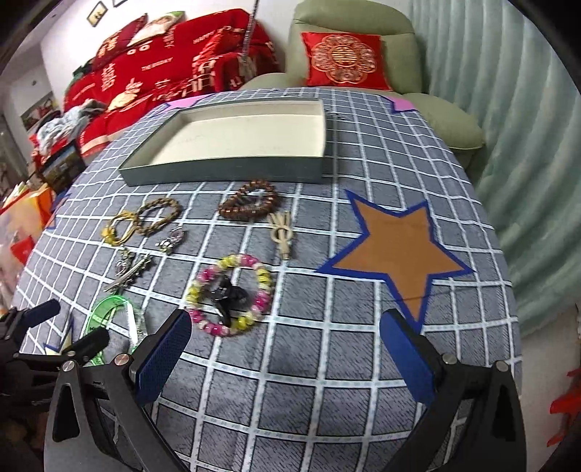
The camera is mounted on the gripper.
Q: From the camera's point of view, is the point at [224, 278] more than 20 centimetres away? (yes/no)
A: No.
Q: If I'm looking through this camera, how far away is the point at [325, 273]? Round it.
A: 18 centimetres.
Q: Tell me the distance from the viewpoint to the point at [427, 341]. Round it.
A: 7 centimetres.
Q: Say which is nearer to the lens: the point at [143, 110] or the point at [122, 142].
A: The point at [122, 142].
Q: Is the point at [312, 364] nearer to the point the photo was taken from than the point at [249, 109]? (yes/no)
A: Yes.
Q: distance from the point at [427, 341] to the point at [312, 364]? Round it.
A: 9 centimetres.
